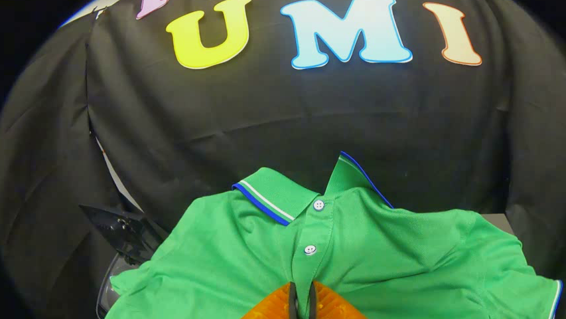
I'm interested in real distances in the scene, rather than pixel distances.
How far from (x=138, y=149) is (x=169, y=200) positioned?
0.30m

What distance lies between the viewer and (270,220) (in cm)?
21.9

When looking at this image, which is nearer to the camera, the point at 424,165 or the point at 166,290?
the point at 166,290

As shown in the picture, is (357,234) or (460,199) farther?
(460,199)

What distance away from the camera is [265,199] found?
223mm

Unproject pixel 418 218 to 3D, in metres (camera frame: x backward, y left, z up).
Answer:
(-0.153, -0.115, -0.054)

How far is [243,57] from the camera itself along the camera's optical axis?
2.132 ft

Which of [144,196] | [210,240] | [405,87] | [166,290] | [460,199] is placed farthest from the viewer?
[144,196]

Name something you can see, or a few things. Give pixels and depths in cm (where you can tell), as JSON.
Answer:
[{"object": "dark raised panel", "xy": [119, 230]}, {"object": "green polo shirt", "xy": [407, 259], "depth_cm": 13.8}]

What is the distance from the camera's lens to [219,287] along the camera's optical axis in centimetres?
15.1

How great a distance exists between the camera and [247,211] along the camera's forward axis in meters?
0.23

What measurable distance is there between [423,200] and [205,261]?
0.82 meters

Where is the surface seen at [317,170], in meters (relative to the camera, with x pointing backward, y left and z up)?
(-0.773, -0.123, -0.044)

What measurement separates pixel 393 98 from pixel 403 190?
395 mm

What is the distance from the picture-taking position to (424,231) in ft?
0.48

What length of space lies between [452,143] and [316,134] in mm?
480

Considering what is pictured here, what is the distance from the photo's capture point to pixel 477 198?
602 millimetres

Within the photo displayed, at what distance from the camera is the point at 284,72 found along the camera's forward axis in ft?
2.15
